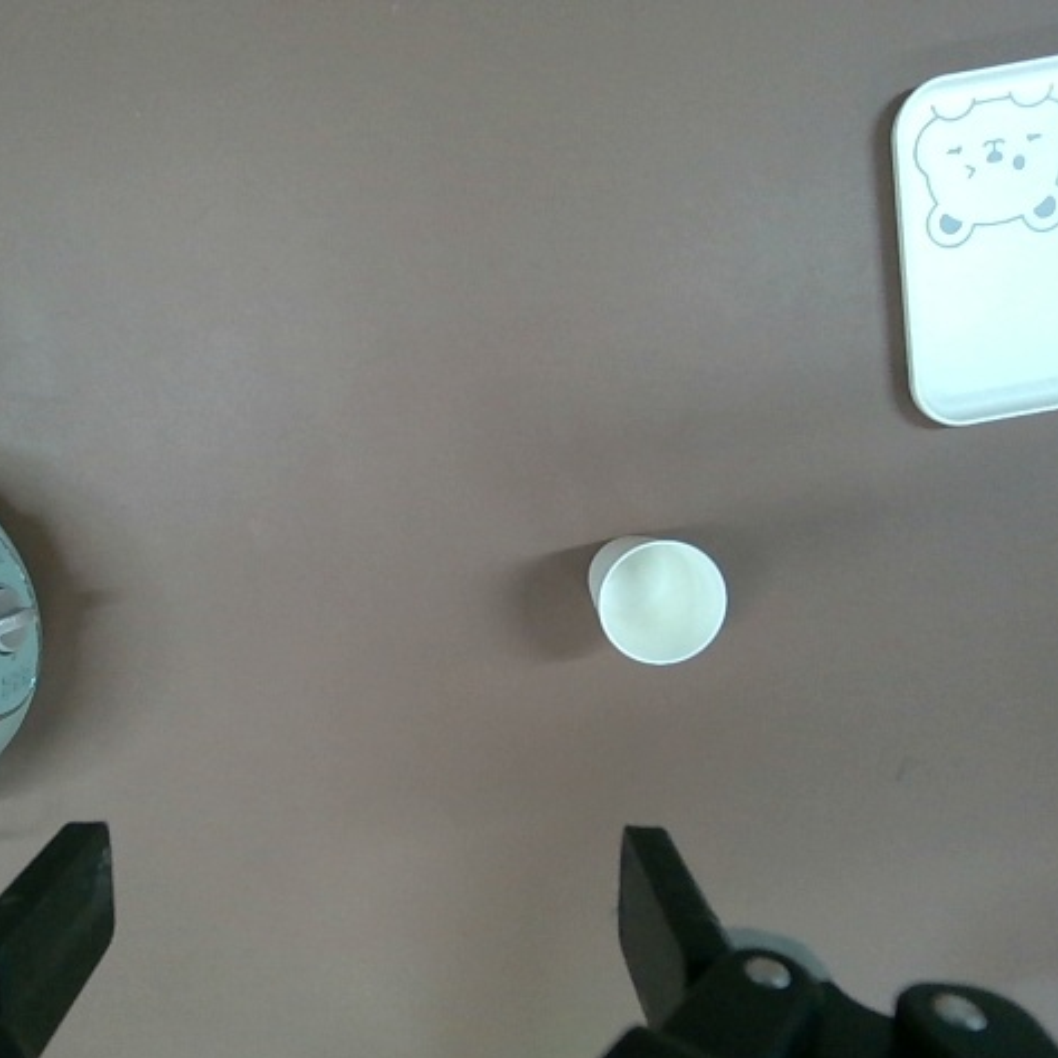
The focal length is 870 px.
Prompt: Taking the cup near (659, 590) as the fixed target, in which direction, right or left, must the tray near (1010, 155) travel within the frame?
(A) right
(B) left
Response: (B)

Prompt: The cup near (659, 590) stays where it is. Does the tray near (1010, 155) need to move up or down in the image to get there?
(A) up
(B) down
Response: (B)

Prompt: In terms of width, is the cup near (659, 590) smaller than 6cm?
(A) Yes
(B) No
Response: (B)

